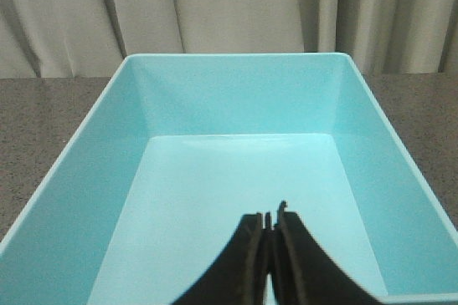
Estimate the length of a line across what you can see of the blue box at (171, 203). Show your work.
Physical size ~ 23.9 cm
Opposite edges: (19, 215), (427, 184)
Size in pixels = sqrt((427 - 19)**2 + (215 - 184)**2) = 409 px
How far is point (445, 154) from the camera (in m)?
0.47
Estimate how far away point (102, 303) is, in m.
0.30
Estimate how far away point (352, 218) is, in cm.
37.2
